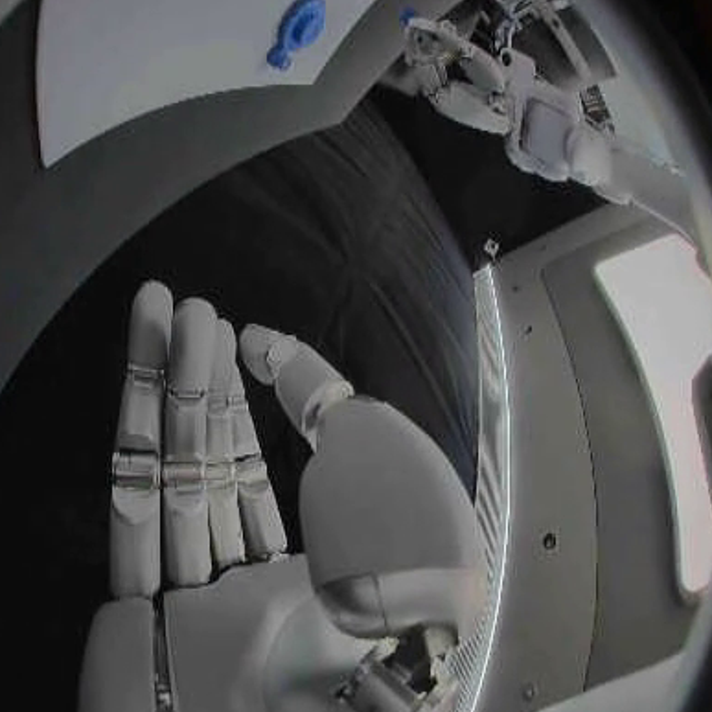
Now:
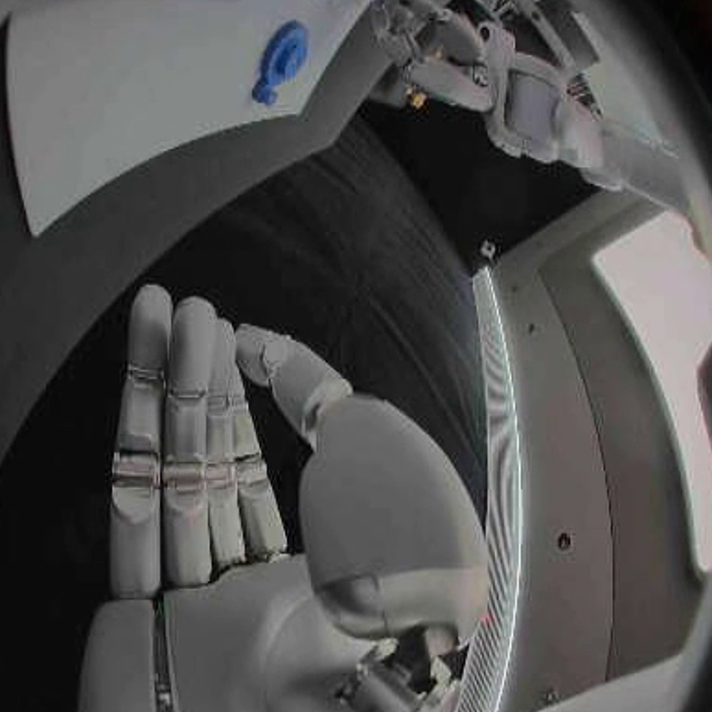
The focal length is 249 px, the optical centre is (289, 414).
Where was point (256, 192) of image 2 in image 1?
[262, 164]
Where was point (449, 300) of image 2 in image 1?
[449, 293]
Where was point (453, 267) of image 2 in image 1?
[455, 260]
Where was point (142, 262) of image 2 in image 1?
[146, 213]
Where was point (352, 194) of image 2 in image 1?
[358, 176]
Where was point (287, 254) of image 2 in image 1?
[290, 229]
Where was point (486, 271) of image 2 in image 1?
[488, 268]
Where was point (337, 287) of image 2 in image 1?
[338, 267]
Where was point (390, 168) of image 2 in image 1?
[399, 155]
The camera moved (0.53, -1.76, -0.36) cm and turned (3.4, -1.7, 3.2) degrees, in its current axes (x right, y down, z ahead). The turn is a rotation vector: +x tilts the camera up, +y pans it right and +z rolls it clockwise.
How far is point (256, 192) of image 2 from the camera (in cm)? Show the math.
In image 1: (262, 164)
Lens distortion: too large to triangulate
Depth ~ 75.7 cm
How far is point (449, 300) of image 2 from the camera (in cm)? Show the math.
In image 1: (449, 293)
Lens distortion: too large to triangulate
Depth ~ 158.2 cm
